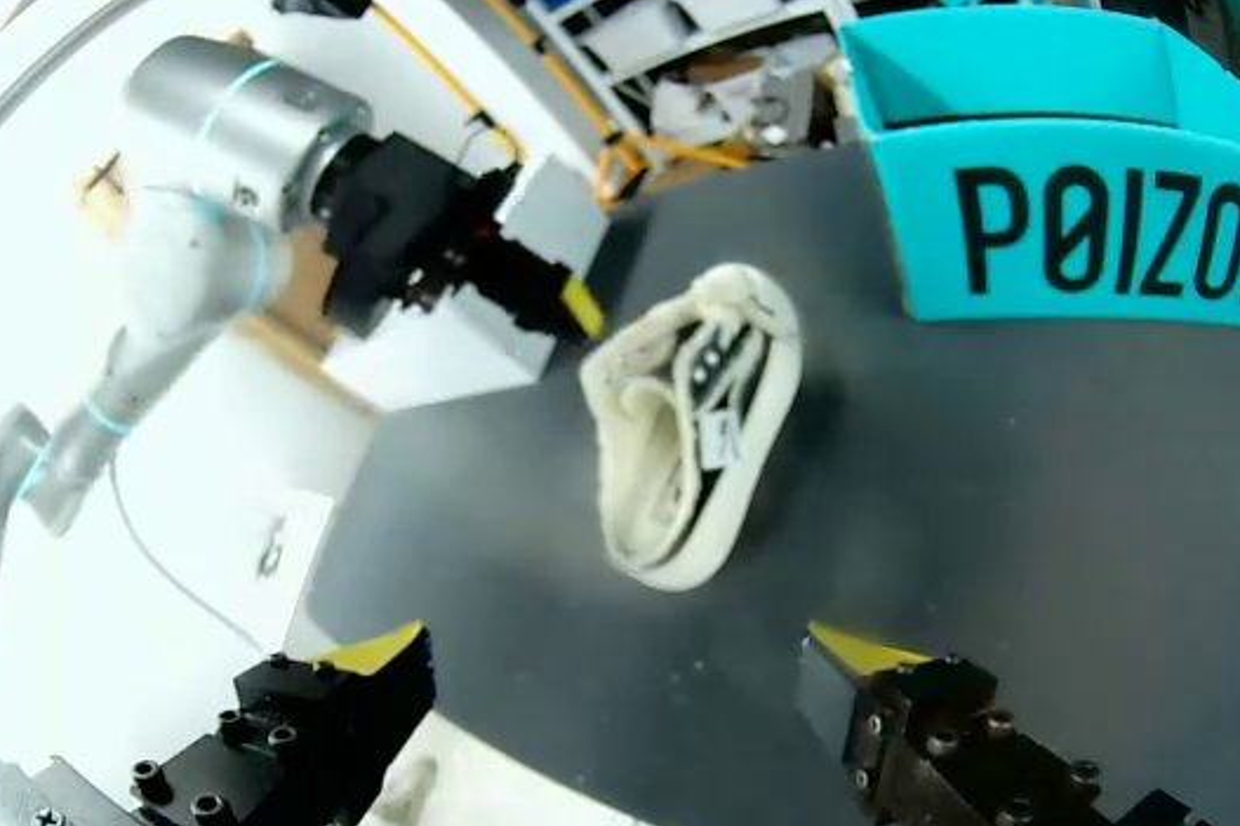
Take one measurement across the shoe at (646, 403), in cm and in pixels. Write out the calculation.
Real span ≈ 13.2 cm
Opposite edges: (580, 377), (767, 453)
Apparent span = √((767 − 580)² + (453 − 377)²) = 202 px
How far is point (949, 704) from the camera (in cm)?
6.5
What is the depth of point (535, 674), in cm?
35.8
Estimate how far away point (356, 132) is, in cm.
20.9
